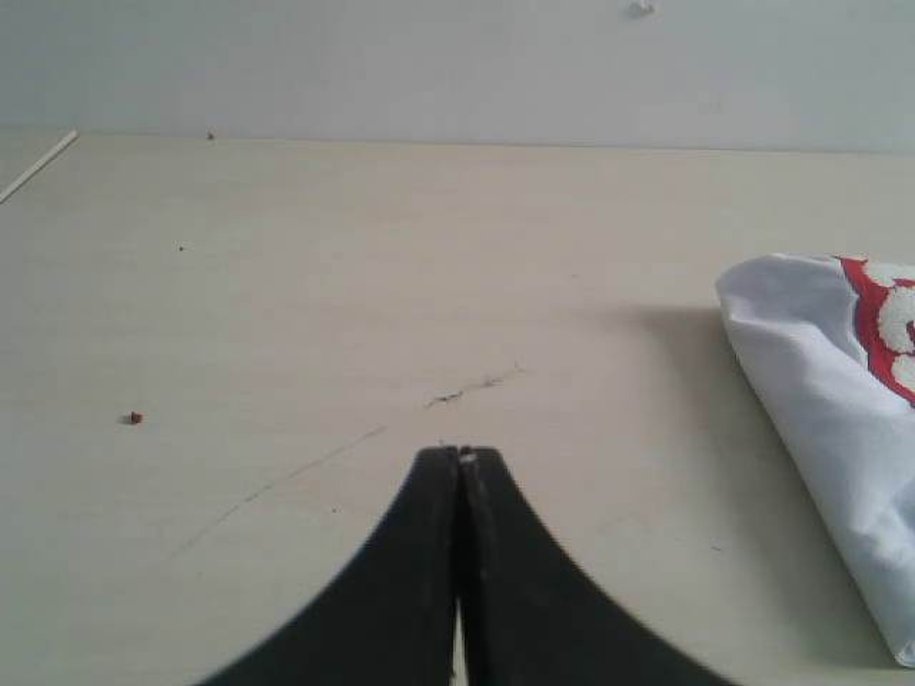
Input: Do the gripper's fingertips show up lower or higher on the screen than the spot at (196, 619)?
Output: In the photo, the gripper's fingertips appear higher than the spot at (196, 619).
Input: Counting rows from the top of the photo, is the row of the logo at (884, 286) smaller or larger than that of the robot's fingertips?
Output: The row number is smaller for the logo at (884, 286).
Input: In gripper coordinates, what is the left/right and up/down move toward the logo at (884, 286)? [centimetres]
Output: To center the logo at (884, 286) on the tool axis, the gripper moves 23.6 centimetres right and 5.3 centimetres down.
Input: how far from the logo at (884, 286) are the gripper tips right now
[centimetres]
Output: The logo at (884, 286) is located 36.4 centimetres from the end effector's fingertips.
